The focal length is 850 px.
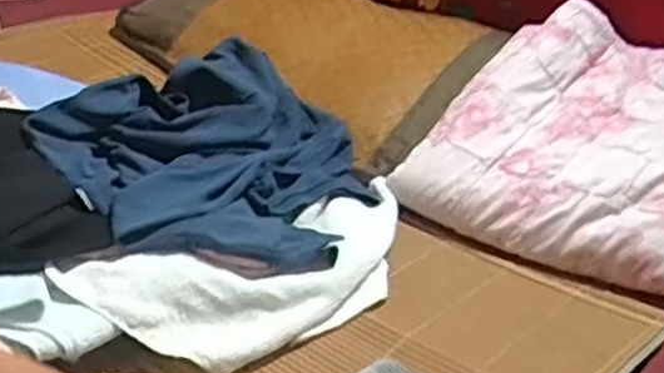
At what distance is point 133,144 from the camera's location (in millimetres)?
861

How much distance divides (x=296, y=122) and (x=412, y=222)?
20.4cm

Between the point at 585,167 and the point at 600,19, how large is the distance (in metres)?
0.20

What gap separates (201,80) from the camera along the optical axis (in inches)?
41.73

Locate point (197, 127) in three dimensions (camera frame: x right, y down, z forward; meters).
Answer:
(-0.143, -0.063, 0.891)

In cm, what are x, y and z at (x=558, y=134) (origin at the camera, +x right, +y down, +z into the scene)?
(23.7, -5.5, 91.7)

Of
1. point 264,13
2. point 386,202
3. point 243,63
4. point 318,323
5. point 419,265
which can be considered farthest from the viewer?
point 264,13

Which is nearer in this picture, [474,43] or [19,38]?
[474,43]

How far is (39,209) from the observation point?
0.73 m

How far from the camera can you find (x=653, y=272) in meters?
0.77

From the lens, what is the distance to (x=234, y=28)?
3.898ft

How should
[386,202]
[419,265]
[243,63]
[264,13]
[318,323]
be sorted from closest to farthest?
1. [318,323]
2. [419,265]
3. [386,202]
4. [243,63]
5. [264,13]

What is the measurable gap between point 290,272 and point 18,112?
0.34 meters

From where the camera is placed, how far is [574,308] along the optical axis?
2.523 ft

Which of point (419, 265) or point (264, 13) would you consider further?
point (264, 13)

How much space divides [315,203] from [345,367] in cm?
21.4

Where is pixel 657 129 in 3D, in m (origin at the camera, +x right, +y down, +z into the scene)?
(0.326, -0.058, 0.887)

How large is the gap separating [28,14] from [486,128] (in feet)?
2.76

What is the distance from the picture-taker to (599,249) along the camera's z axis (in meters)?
0.78

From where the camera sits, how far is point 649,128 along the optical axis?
893 millimetres

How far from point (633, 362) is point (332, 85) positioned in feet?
1.70

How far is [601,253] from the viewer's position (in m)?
0.78

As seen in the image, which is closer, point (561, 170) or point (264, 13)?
point (561, 170)
